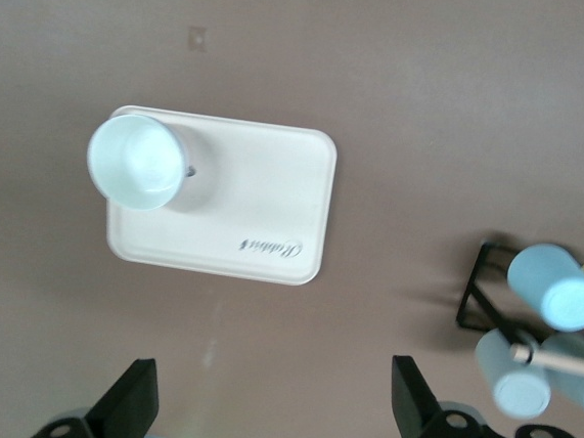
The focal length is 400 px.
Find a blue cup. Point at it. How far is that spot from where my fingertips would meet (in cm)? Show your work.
Where the fingertips would meet: at (276, 364), depth ≈ 16.4 cm
Blue cup: at (554, 287), depth ≈ 40.3 cm
Ahead = object depth − fingertip depth = 40.3 − 16.4 = 23.9 cm
Right of the fingertips ≈ 26.9 cm
Down from the fingertips ≈ 1.2 cm
Distance = √(ahead² + right² + down²) = √(23.9² + 26.9² + 1.2²) = 36.0 cm
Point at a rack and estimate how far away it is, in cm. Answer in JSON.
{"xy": [478, 296], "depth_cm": 52.6}
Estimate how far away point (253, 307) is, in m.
0.599
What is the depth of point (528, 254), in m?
0.463
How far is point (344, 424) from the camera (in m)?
0.647
